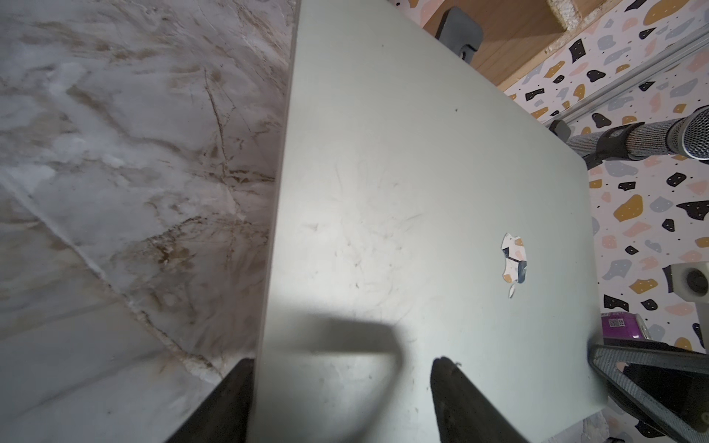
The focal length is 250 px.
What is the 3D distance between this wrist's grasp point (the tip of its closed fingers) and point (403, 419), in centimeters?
3.0

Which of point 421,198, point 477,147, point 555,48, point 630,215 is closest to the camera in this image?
point 421,198

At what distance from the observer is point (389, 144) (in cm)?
11.0

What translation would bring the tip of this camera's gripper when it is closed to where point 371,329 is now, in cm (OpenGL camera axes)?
(0.8, 1.5, 0.0)

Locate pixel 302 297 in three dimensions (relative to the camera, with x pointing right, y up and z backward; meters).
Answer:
(-0.016, -0.021, -0.083)

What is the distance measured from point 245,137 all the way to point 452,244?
8.03 inches

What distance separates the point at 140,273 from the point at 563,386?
301 mm

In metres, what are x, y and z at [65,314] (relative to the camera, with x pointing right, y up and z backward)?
(-0.158, -0.043, -0.137)

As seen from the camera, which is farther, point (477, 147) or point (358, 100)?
point (477, 147)

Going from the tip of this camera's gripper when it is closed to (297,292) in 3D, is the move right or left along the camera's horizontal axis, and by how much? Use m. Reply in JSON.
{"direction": "left", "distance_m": 0.017}

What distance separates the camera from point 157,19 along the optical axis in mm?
218

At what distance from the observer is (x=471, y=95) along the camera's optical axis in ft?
0.49

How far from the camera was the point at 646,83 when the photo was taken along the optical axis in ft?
1.91

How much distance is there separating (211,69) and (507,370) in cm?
32.2

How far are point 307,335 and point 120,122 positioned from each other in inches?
8.20

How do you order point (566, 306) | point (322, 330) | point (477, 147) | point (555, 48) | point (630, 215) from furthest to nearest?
point (630, 215) → point (555, 48) → point (566, 306) → point (477, 147) → point (322, 330)

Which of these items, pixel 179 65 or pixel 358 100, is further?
pixel 179 65

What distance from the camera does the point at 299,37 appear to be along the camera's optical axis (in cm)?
9.1

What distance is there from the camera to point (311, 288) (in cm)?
8.5

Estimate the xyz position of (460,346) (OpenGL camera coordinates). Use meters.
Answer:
(0.054, -0.053, -0.122)

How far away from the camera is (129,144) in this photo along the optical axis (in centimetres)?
17.8

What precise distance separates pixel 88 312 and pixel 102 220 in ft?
0.17

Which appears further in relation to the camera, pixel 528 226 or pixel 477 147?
pixel 528 226

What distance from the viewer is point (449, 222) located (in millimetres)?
127

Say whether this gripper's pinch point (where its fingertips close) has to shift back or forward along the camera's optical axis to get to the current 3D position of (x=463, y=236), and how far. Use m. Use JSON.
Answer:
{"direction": "forward", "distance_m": 0.037}

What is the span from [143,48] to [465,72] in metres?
0.25

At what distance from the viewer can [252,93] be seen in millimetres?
252
